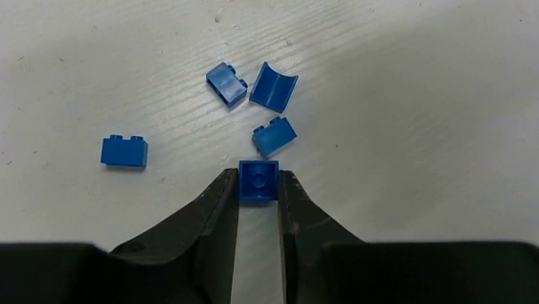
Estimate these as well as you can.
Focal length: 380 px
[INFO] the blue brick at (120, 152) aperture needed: 1.0 centimeters
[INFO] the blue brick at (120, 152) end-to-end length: 1.7 centimeters
